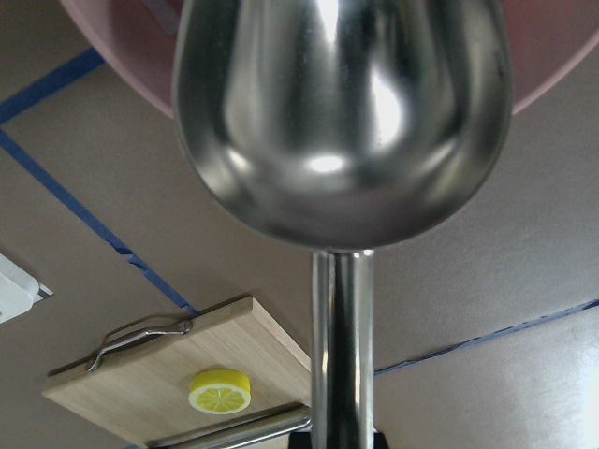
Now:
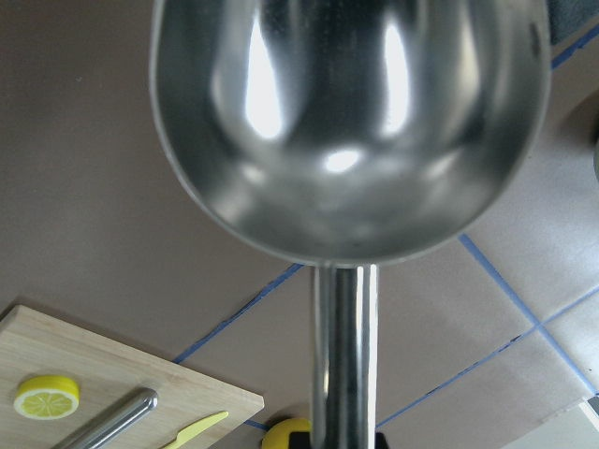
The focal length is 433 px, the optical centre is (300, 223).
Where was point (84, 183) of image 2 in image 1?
hidden
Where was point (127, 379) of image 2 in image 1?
[294, 392]
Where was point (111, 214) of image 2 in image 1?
hidden
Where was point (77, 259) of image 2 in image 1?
hidden
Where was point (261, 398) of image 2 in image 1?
hidden
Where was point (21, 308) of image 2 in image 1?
[254, 301]
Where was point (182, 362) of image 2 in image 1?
hidden
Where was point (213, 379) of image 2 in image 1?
hidden
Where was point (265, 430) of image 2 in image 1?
out of view
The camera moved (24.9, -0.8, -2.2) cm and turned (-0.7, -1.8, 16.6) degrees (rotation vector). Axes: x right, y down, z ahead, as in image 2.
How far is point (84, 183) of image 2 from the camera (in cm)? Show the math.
In image 1: hidden, so can't triangulate
Depth by eye ≈ 34.2 cm
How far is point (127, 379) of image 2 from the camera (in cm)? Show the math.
In image 1: (294, 392)
Lens distortion: small
Without the rotation = (294, 392) rotated by (0.7, 1.8, -16.6) degrees = (355, 379)
Disparity in x = 355 − 127 = 228 px
Pixels from centre = 355 − 300 = 55 px
Depth = (focal length × move right − pixels from centre × move ahead) / disparity = (433 × 24.9 − 55 × (-2.2)) / 228 = (10781.7 − (-121)) / 228 = 10902.7 / 228 = 47.8 cm
